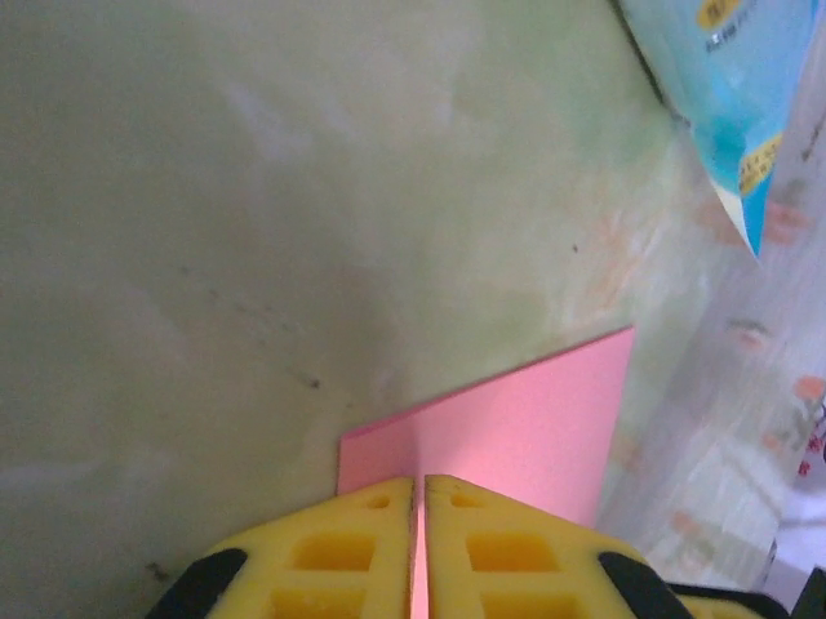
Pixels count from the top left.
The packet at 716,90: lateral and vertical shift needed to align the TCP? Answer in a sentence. To line the gripper up with the packet at 716,90, it should move 5.6 cm to the right and 6.2 cm up.
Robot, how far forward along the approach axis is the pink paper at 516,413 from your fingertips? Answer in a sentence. Along the tool axis, the pink paper at 516,413 sits beyond the tool tip by 1.7 cm.
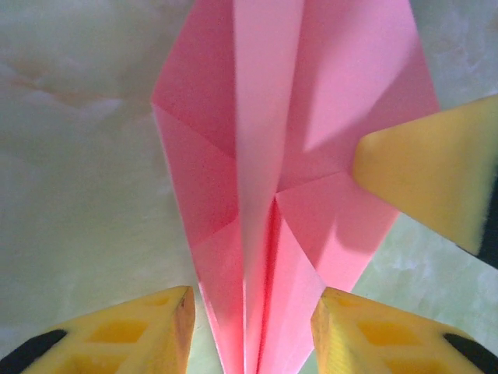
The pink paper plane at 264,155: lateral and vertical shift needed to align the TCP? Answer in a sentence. To line the gripper up with the pink paper plane at 264,155, it should move 0.4 cm to the right and 2.8 cm up.
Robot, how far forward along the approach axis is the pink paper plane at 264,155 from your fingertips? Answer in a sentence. Along the tool axis, the pink paper plane at 264,155 sits beyond the tool tip by 3.4 cm.
